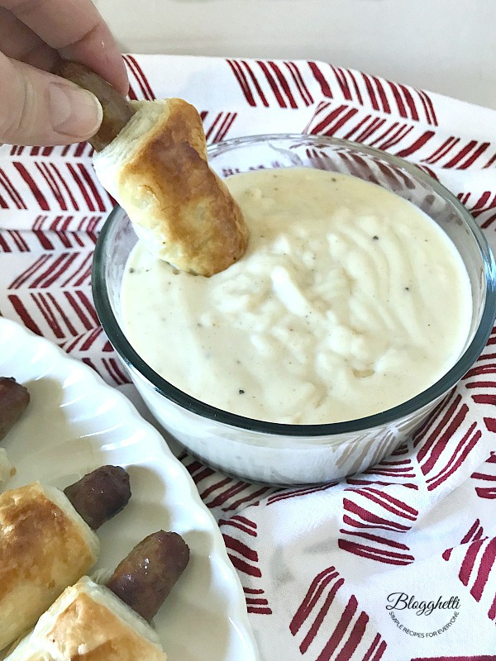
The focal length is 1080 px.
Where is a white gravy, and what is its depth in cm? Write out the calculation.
Pixel: (307, 304)
Endpoints: (126, 331), (469, 282)
Apparent span = sqrt((469 - 126)**2 + (331 - 282)**2) = 346 px
True span ~ 12.5 cm
Distance = focal length * true span / apparent span = 1080 * 12.5 / 346 = 39.0 cm
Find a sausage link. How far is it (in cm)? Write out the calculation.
Pixel: (150, 572)
Endpoints: (126, 603), (178, 534)
Apparent span = sqrt((178 - 126)**2 + (603 - 534)**2) = 86 px
True span ~ 2.7 cm
Distance = focal length * true span / apparent span = 1080 * 2.7 / 86 = 33.9 cm
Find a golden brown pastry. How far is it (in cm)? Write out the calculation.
Pixel: (164, 178)
Endpoints: (74, 62), (226, 267)
Apparent span = sqrt((226 - 74)**2 + (267 - 62)**2) = 255 px
True span ~ 8.9 cm
Distance = focal length * true span / apparent span = 1080 * 8.9 / 255 = 37.7 cm
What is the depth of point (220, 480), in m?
0.396
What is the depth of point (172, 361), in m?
0.377
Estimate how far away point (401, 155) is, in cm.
45.0
